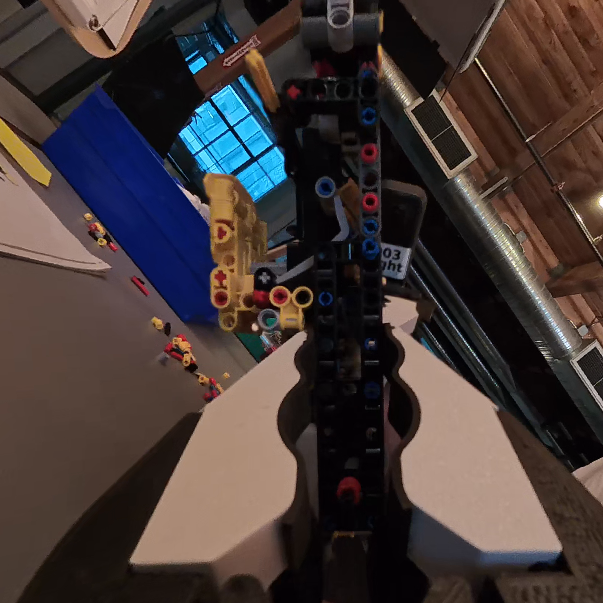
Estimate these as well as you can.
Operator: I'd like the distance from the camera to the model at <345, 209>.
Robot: 5.5 inches
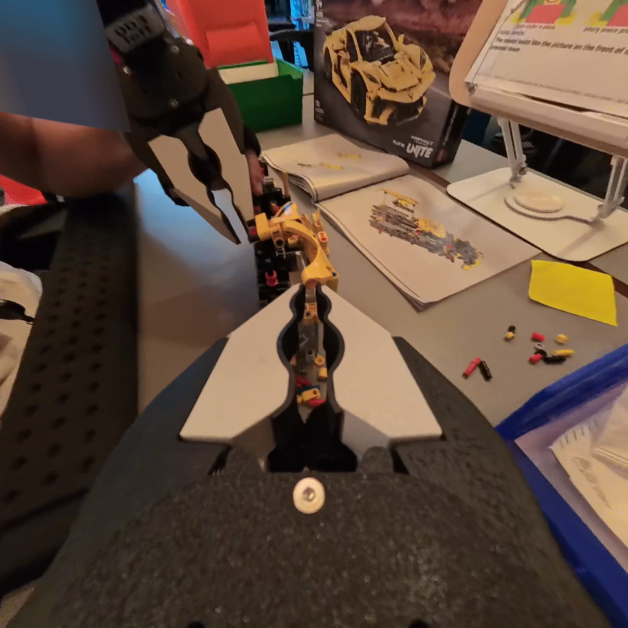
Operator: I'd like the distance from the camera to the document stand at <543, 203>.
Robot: 15.1 inches
